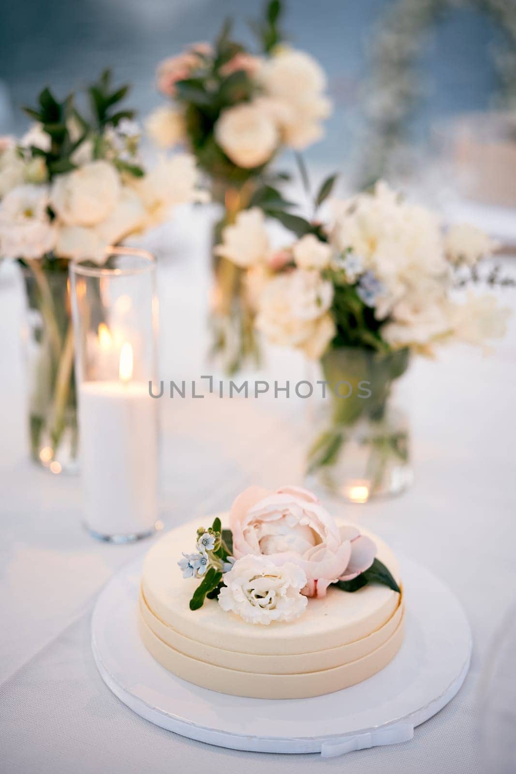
(1) Would a ruler show the glass candle holder as wider than 10 centimeters?
Solution: No
(2) how wide would u say the wedding cake located at (272, 601) is
Report lengths in cm.
Solution: 20.0
(3) Work out whether the cake stand or the glass vase located at (51, 367) is the more distant one.
Solution: glass vase
(4) Please estimate how far the glass vase located at (51, 367) lies from the white flower bouquet located at (365, 317). Report lengths in cm.
Solution: 34.9
(5) How wide does the white flower bouquet located at (365, 317) measure? Report lengths in cm.
Solution: 30.6
